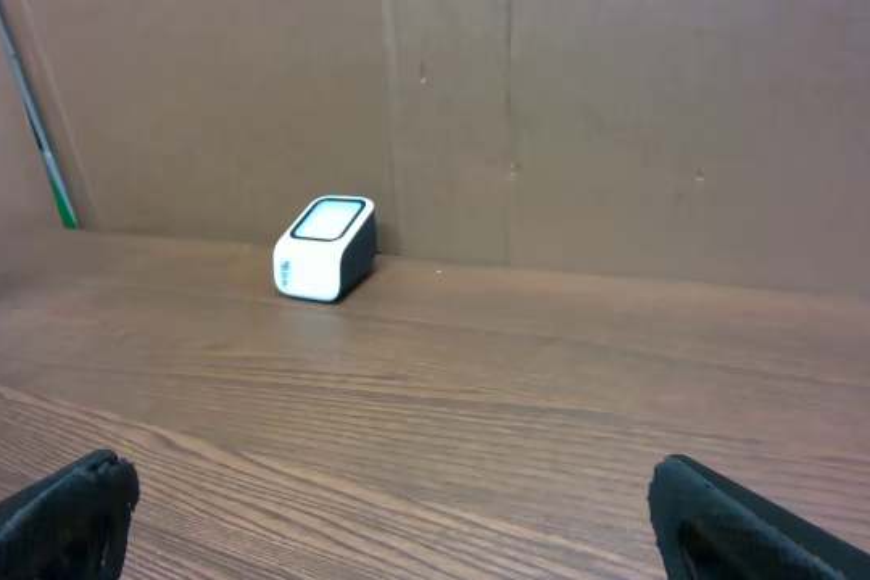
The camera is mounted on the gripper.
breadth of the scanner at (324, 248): 12.4 centimetres
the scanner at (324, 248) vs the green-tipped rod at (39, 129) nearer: the scanner
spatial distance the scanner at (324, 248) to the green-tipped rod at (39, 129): 74.3 centimetres
